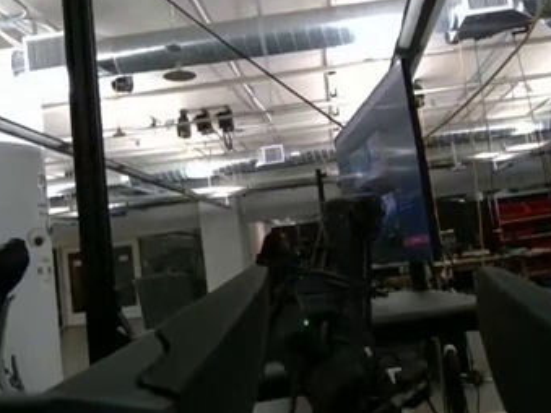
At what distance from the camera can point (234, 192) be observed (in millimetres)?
5377

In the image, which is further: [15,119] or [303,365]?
[15,119]

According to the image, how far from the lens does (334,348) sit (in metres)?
0.572

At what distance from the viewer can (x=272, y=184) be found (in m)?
5.392

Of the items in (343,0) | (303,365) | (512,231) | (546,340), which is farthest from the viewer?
(512,231)

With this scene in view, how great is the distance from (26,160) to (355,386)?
13.263ft

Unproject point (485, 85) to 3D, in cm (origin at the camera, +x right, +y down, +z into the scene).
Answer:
(204.4, -117.9, 496.2)

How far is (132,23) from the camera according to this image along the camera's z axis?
149.09 inches

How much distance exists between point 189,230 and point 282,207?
938 mm

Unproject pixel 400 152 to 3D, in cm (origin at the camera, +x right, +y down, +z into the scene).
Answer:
(27.8, -12.0, 114.8)

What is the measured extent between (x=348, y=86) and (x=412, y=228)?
4.255 metres

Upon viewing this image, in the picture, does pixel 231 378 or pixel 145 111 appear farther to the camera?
pixel 145 111

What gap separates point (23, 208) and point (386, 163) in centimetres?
343.1

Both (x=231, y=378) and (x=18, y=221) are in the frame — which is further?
(x=18, y=221)

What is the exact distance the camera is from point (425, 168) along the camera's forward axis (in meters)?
1.061

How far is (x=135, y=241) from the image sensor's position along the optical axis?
17.224 feet

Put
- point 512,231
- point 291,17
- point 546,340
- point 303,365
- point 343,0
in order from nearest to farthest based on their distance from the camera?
point 546,340, point 303,365, point 291,17, point 343,0, point 512,231

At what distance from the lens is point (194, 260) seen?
5239 mm

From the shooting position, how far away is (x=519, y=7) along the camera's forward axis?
3.431 metres

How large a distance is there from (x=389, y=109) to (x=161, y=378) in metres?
1.188

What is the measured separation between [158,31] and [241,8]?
0.640 meters

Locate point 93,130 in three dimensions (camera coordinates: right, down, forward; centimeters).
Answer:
(-26.5, -11.2, 80.2)

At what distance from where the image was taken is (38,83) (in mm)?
4000
